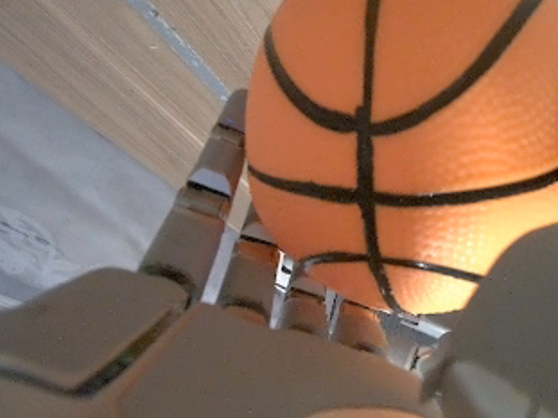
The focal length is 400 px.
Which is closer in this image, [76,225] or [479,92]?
[479,92]

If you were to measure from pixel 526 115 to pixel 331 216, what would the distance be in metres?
0.053

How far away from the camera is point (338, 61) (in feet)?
0.334

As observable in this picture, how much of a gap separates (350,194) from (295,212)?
19mm

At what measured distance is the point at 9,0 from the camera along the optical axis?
368 mm

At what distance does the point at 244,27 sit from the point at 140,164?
36.9cm

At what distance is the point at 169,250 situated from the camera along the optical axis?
10.8cm

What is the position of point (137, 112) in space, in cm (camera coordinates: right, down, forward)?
(-14.3, -9.2, 45.7)

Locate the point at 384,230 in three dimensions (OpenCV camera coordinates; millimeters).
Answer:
(28, 5, 101)

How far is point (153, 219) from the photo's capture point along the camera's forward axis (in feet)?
2.027

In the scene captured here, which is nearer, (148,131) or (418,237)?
(418,237)

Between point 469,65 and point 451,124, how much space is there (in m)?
0.013

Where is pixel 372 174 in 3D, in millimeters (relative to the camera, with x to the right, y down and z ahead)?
(24, -8, 98)

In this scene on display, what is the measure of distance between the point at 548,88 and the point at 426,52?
0.030 meters

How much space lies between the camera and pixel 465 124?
0.089 m

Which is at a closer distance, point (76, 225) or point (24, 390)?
point (24, 390)

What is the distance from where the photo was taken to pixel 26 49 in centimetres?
43.0

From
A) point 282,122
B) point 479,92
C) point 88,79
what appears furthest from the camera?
point 88,79

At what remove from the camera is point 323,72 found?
0.341ft

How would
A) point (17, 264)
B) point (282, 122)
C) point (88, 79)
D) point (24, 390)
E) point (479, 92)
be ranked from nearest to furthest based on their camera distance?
point (24, 390)
point (479, 92)
point (282, 122)
point (88, 79)
point (17, 264)

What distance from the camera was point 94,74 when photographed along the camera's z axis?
42.0 cm

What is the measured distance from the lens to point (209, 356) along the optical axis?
6.6 centimetres

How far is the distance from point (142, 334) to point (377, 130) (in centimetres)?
6.5
